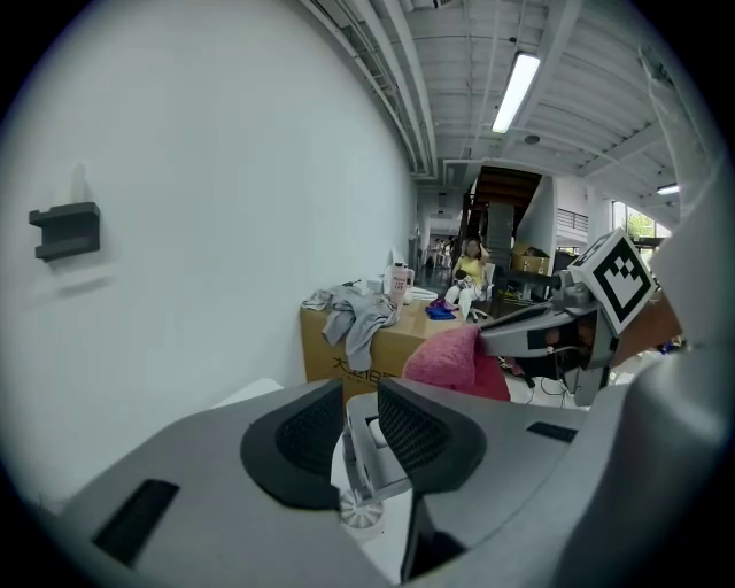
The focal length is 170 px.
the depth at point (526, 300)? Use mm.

2164mm

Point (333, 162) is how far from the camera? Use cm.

82.8cm

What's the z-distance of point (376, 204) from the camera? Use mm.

1437mm

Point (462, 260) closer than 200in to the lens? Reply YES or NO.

YES

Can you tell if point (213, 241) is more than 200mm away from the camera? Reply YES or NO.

YES

